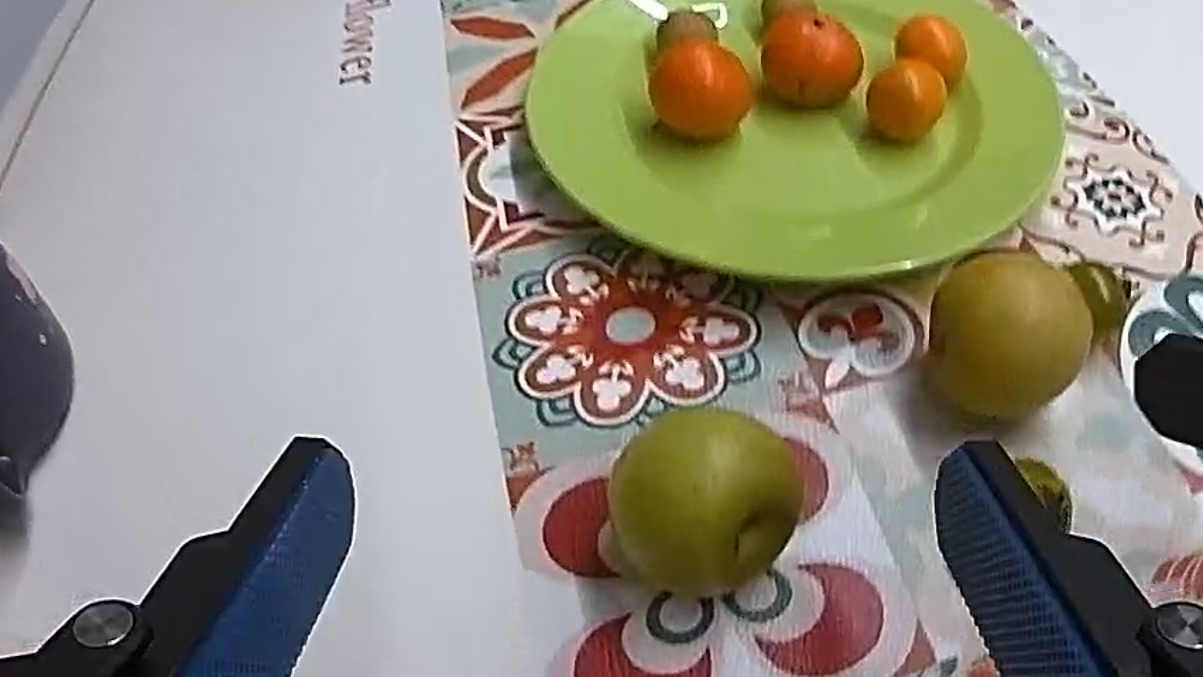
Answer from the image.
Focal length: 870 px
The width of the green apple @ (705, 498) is 5 centimetres.
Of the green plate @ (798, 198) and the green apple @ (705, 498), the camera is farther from the green plate.
